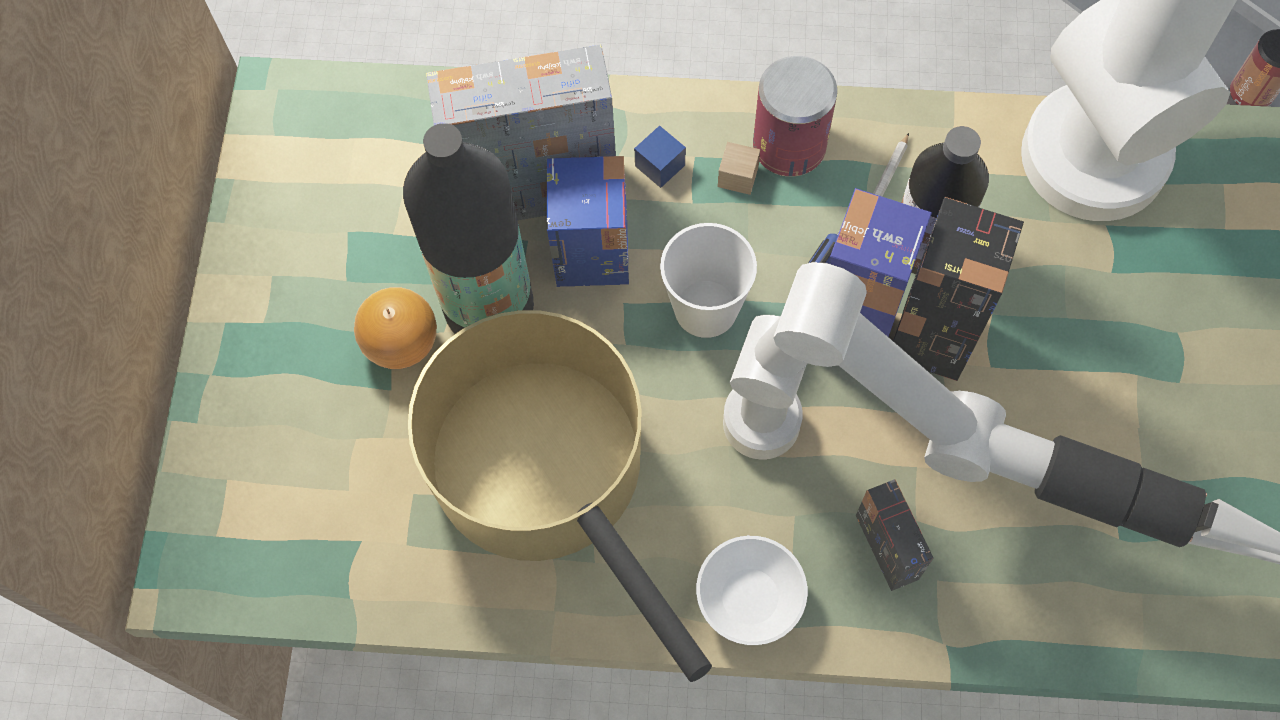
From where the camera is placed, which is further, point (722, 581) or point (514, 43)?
point (514, 43)

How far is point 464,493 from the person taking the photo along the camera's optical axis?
4.391 feet

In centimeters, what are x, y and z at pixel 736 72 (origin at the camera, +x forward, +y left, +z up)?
(223.2, -14.8, 44.0)

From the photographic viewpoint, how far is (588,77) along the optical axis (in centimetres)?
127.7

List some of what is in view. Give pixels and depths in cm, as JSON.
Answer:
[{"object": "can", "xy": [794, 115], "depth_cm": 135.8}]

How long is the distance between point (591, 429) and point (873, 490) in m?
0.27

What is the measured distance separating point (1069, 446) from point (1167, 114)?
30.7cm

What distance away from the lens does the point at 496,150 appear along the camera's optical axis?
1.32m

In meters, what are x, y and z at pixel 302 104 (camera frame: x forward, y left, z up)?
(1.501, 0.347, 0.263)

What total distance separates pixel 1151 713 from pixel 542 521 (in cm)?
96.6

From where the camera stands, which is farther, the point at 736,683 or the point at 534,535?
the point at 736,683

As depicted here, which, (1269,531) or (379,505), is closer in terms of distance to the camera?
(1269,531)

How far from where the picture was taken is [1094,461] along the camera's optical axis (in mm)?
1200

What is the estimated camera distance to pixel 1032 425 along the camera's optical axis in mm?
1357

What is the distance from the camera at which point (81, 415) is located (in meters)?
1.22

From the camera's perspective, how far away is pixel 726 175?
1429 mm

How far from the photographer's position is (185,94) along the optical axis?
1.42m

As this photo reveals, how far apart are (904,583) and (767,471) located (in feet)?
0.52
